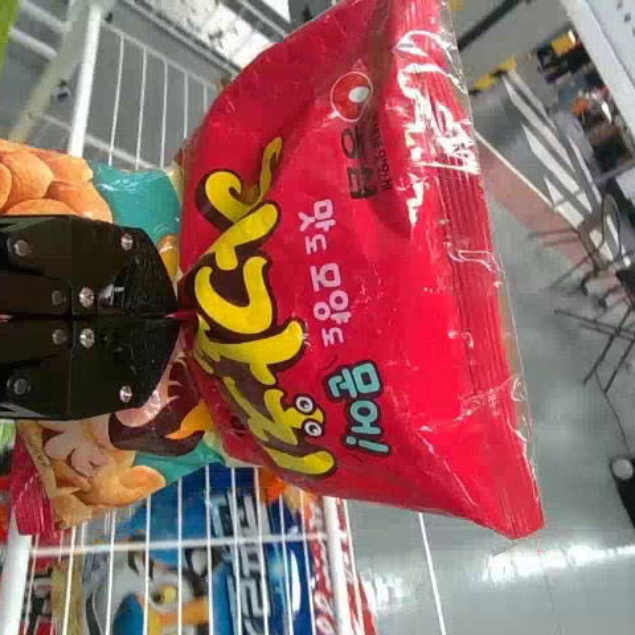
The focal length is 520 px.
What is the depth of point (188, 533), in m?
0.458
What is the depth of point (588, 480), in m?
3.315
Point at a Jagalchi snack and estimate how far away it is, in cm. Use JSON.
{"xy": [351, 347], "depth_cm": 14.4}
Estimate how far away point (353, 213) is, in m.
0.144
